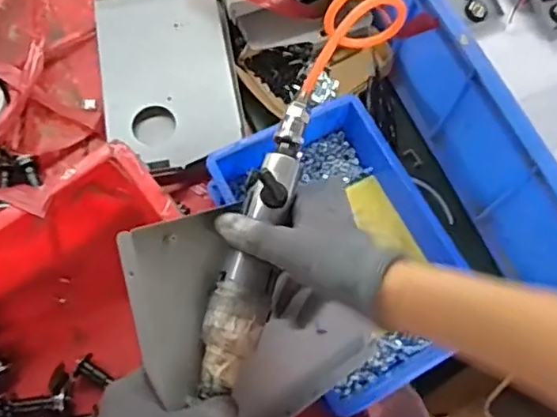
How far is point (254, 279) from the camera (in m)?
0.411
